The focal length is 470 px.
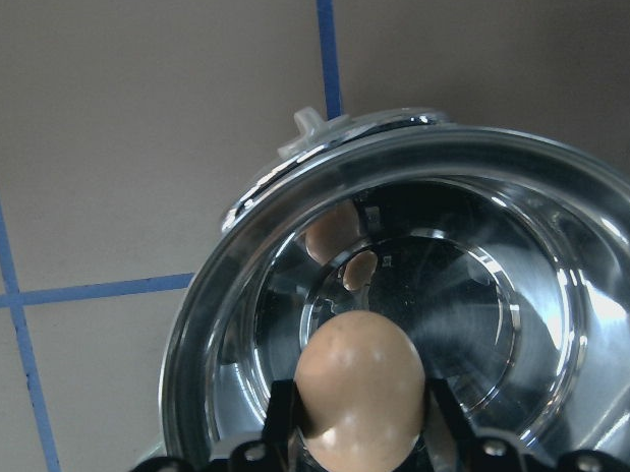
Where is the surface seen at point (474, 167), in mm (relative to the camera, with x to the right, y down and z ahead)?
(62, -26, 180)

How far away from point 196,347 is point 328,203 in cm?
8.3

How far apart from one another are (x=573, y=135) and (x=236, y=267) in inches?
9.37

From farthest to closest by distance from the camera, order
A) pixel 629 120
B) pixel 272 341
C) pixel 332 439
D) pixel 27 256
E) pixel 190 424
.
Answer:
pixel 27 256
pixel 629 120
pixel 272 341
pixel 190 424
pixel 332 439

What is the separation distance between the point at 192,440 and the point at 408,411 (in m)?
0.11

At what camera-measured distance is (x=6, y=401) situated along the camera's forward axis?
35.4cm

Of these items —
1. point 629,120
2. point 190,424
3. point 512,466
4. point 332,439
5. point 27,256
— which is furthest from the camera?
point 27,256

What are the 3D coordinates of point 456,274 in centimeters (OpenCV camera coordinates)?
(8.2, 2.2, 27.0)

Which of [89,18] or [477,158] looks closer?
[477,158]

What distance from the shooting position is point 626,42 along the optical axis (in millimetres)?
288

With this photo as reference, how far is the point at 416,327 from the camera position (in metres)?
0.28

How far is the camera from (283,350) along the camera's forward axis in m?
0.26

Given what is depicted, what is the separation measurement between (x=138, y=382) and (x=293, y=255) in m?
0.19

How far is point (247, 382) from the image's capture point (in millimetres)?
237

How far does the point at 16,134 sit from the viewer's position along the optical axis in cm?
31.7

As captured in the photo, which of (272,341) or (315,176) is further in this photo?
(272,341)

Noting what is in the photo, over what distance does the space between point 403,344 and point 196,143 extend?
0.22 m

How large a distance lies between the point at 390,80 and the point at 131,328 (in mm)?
246

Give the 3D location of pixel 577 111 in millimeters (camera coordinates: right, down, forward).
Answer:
(168, -80, 297)

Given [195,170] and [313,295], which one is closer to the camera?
[313,295]

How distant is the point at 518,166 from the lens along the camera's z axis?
0.18 m

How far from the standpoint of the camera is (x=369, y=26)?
0.29 meters

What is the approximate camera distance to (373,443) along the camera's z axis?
5.46 inches
